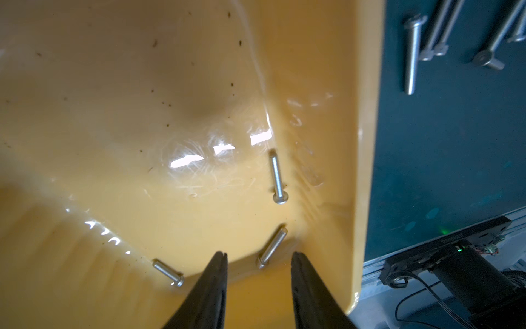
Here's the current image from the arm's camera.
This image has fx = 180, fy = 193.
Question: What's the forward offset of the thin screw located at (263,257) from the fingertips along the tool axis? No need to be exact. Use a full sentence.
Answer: Along the gripper's pointing direction, the thin screw located at (263,257) lies ahead of the fingertips by 6 cm.

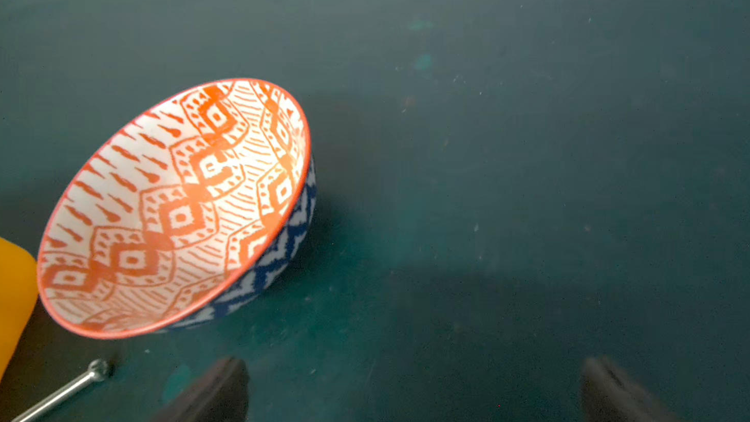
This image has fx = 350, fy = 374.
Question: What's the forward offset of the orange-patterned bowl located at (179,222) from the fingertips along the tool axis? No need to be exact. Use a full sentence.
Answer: Along the gripper's pointing direction, the orange-patterned bowl located at (179,222) lies ahead of the fingertips by 9 cm.

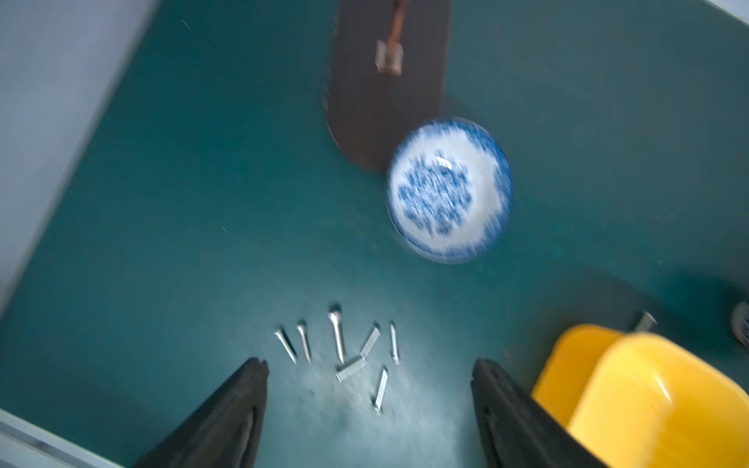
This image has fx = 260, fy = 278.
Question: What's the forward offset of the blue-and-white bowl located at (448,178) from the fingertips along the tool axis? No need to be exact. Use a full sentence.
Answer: Along the gripper's pointing direction, the blue-and-white bowl located at (448,178) lies ahead of the fingertips by 21 cm.

